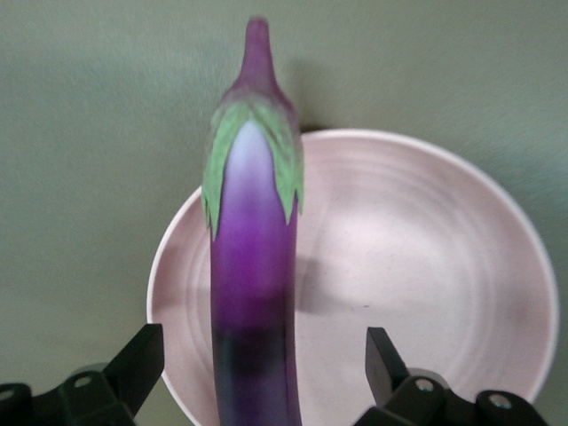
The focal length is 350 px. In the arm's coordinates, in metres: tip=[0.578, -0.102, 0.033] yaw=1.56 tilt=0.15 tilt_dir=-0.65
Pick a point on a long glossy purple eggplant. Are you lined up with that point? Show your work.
Long glossy purple eggplant: pixel (253, 177)
Going straight down, the gripper lands at: (265, 346)
Gap right in the picture ≈ 0.003 m
Gap up in the picture ≈ 0.084 m
Picture right, in the arm's axes = (cos(yaw), sin(yaw)) = (cos(1.56), sin(1.56)) = (0.011, 1.000)
Picture up, in the arm's axes = (-sin(yaw), cos(yaw)) = (-1.000, 0.011)
Move = gap right × picture right + gap up × picture up = 0.003 × (0.011, 1.000) + 0.084 × (-1.000, 0.011) = (-0.084, 0.004) m
New position = tip + move = (0.578, -0.102) + (-0.084, 0.004) = (0.494, -0.098) m
Length of the move = √((-0.084)² + 0.004²) = 0.084 m
Lined up (within 0.02 m)? 0.084 ≥ 0.02, so no
